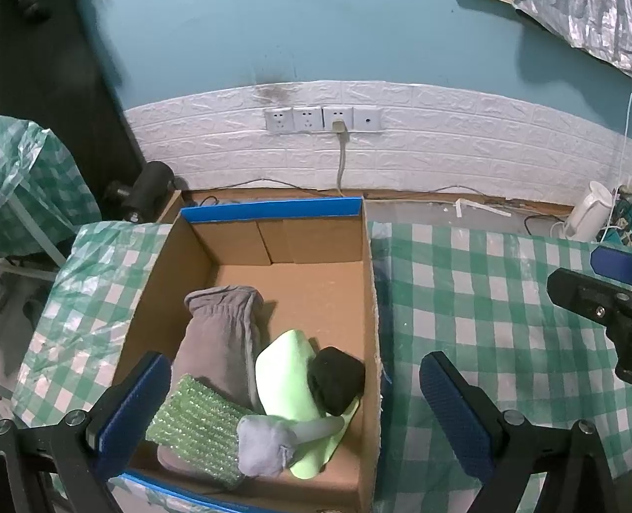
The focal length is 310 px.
Which one is closer up, the green checked tablecloth @ (494, 308) or the green sparkly cloth @ (197, 427)?
Options: the green sparkly cloth | the green checked tablecloth
the green sparkly cloth
If I'm looking through this camera, how far away is the small grey sock @ (264, 444)?
Options: 0.291 m | 0.193 m
0.193 m
Depth to the blue-edged cardboard box @ (372, 308), please.
Options: 0.238 m | 0.506 m | 1.077 m
0.238 m
